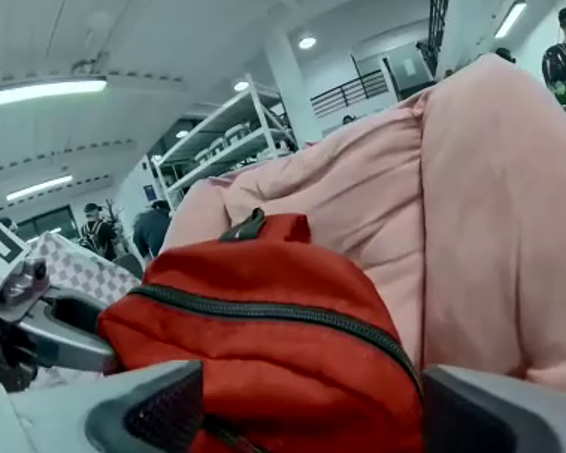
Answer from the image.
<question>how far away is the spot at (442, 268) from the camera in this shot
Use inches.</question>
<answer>6.6in</answer>
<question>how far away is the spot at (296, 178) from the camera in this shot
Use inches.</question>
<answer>13.2in</answer>
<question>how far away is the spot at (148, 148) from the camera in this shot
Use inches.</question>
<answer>180.9in</answer>
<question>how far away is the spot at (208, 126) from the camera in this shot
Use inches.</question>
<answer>100.5in</answer>
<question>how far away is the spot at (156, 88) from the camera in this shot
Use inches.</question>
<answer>109.4in</answer>
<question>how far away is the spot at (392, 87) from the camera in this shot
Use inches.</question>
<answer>147.0in</answer>
